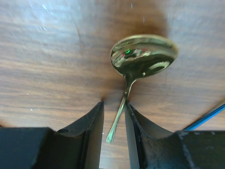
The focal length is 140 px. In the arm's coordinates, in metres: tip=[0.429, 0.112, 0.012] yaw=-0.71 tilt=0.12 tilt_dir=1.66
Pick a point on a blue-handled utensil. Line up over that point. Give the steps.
Blue-handled utensil: pixel (207, 116)
Spot straight below the gripper: (114, 102)
Error right in the image ≈ 0.101 m
Error up in the image ≈ -0.007 m
Image right, in the arm's axes = (cos(yaw), sin(yaw)) = (cos(-0.71), sin(-0.71)) = (0.758, -0.652)
Image up, in the arm's axes = (-sin(yaw), cos(yaw)) = (0.652, 0.758)
Move = error right * image right + error up * image up = 0.101 * (0.758, -0.652) + (-0.007) * (0.652, 0.758) = (0.072, -0.071) m
Goal = tip + move = (0.429, 0.112) + (0.072, -0.071) = (0.501, 0.041) m
Distance to move = sqrt(0.072^2 + (-0.071)^2) = 0.101 m
Lined up to begin with (within 0.02 m)? 0.101 >= 0.02, so no
